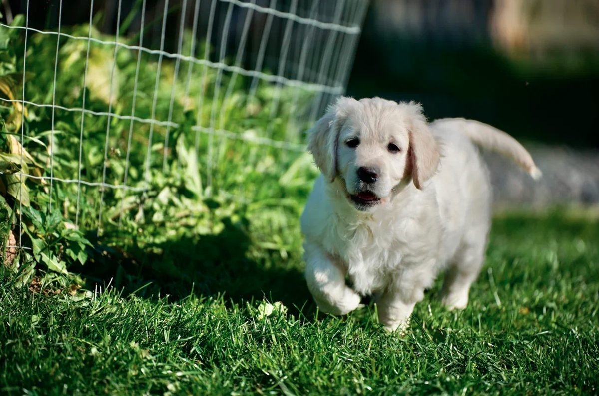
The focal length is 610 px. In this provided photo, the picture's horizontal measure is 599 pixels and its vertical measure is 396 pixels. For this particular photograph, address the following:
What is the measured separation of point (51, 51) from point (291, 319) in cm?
256

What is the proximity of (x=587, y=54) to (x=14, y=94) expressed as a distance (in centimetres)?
1124

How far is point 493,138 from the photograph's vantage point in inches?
141

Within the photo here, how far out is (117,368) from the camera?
2129 millimetres

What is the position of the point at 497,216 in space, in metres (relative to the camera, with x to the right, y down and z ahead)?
(1.95, 0.18, 5.95)

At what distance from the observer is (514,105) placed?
1012cm

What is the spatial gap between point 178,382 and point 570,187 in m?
6.03

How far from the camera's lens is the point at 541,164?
23.8 feet

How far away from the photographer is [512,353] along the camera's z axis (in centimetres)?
256

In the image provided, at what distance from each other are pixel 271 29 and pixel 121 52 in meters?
2.51

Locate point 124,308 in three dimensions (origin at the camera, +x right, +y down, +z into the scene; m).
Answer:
(-0.72, 0.46, 2.49)

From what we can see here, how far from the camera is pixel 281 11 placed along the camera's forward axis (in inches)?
278

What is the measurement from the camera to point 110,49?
4.57m

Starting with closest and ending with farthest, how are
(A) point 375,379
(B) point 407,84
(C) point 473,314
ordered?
(A) point 375,379 < (C) point 473,314 < (B) point 407,84

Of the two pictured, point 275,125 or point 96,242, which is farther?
point 275,125

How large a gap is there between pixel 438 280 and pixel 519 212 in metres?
2.63

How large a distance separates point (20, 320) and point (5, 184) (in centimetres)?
76

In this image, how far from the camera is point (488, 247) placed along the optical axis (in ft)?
15.4

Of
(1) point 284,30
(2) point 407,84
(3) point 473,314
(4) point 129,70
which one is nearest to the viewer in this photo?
(3) point 473,314

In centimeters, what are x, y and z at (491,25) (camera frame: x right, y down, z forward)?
(340, -306, 1070)

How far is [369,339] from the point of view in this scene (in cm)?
256

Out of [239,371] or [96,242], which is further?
[96,242]
